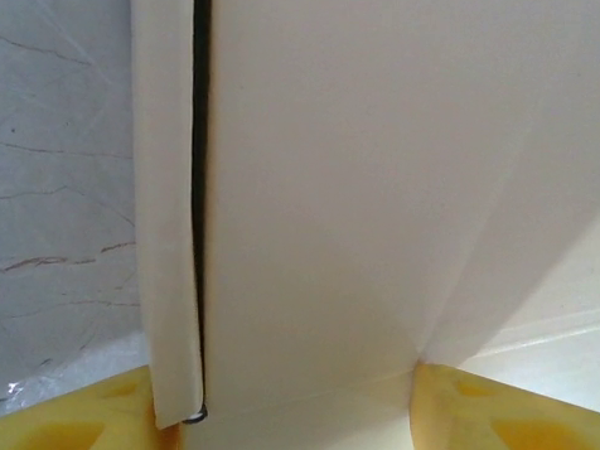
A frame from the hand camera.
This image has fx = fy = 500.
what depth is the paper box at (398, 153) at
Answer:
Depth: 8.8 cm.
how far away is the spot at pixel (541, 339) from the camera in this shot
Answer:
That's 11.1 cm.
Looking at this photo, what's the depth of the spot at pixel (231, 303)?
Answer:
Looks like 8.4 cm.
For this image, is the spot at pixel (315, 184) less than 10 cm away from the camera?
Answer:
yes
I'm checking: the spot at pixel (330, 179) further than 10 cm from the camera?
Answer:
no
